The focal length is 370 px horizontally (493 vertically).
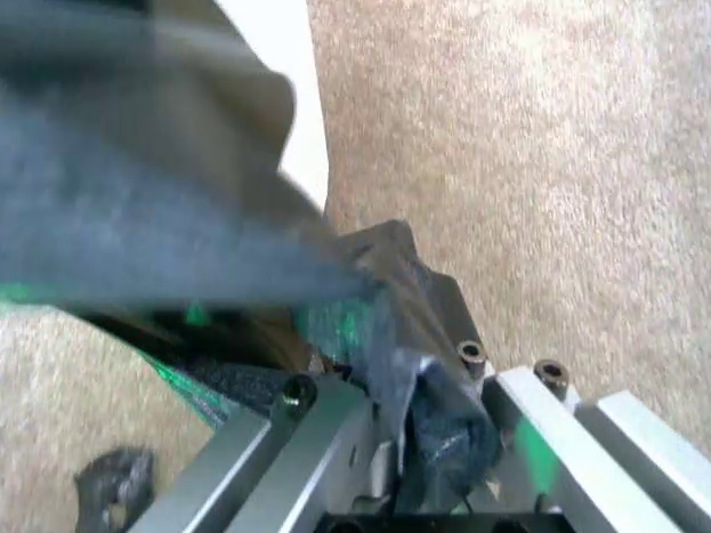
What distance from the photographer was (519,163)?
0.32 metres

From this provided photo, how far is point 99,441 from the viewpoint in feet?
0.97

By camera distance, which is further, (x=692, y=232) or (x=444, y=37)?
(x=444, y=37)

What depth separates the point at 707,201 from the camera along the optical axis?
301 millimetres

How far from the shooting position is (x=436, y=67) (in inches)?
14.12

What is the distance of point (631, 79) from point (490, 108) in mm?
129

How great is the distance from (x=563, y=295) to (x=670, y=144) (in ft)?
0.48

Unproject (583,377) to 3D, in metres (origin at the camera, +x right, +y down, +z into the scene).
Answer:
(0.169, 0.061, 0.274)

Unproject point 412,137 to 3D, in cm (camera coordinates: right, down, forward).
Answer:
(5.2, -8.9, 34.1)

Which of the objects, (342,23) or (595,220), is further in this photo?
(342,23)

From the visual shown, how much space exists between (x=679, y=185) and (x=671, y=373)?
12.1 cm

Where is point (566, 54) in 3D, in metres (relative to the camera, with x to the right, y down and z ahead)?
(0.199, -0.150, 0.348)

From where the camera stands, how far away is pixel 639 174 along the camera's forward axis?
0.31 m

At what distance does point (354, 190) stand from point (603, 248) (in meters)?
0.21

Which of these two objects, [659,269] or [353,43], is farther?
[353,43]

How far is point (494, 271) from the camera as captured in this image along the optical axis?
301mm

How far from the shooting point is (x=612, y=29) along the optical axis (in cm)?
35.1

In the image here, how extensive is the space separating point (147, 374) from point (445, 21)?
373mm

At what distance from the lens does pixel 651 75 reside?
335 mm

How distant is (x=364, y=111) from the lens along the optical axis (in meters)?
0.35

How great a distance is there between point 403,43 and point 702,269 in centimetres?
29.1
